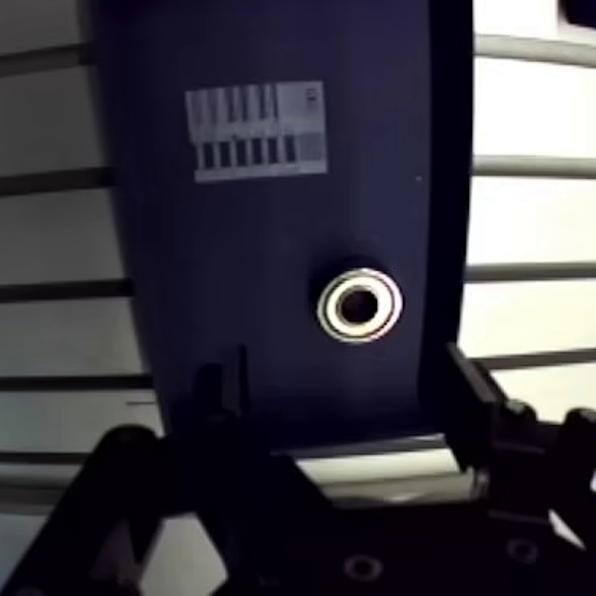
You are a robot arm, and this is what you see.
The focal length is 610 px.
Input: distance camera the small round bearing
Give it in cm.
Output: About 25.2 centimeters.
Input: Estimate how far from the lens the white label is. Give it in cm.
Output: About 21.9 centimeters.
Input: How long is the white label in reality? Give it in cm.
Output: About 5.1 centimeters.
